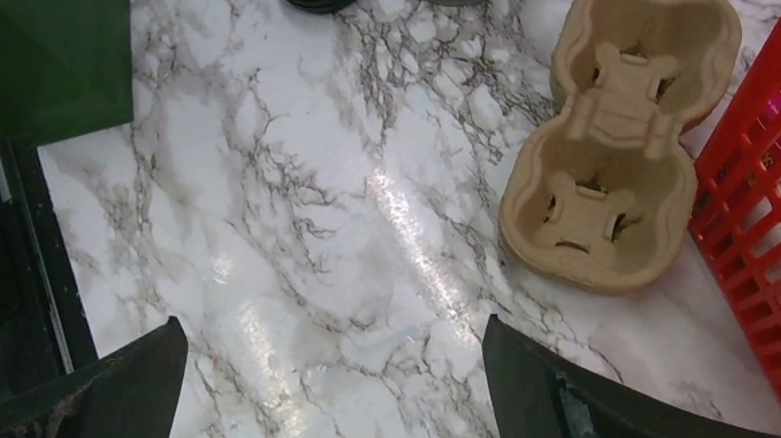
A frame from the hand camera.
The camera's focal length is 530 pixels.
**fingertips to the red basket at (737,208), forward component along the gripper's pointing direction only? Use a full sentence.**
For the fingertips to be even with the red basket at (737,208), the arm must advance 12.5 cm.

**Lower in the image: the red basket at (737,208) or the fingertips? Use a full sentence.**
The fingertips are lower in the image.

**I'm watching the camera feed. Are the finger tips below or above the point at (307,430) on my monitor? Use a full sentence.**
The finger tips appear above the point at (307,430) in the picture.

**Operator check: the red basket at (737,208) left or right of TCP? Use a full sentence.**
Aligning the TCP with the red basket at (737,208) requires a shift to the right.

